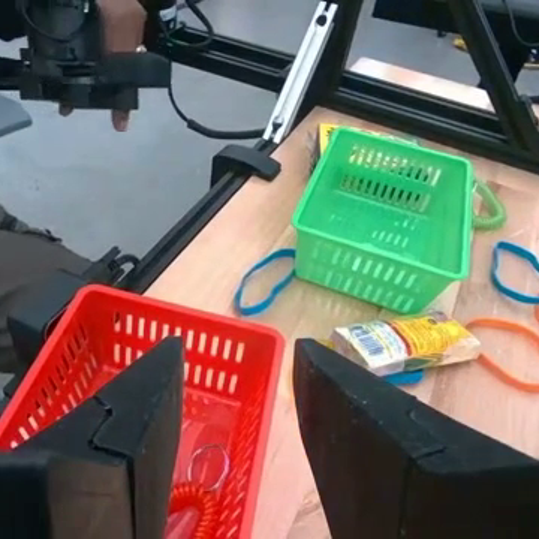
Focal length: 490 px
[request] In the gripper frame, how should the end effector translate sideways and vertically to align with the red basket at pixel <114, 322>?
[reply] 2.4 inches left, 2.6 inches down
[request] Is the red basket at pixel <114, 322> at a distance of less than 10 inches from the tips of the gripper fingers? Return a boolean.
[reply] True
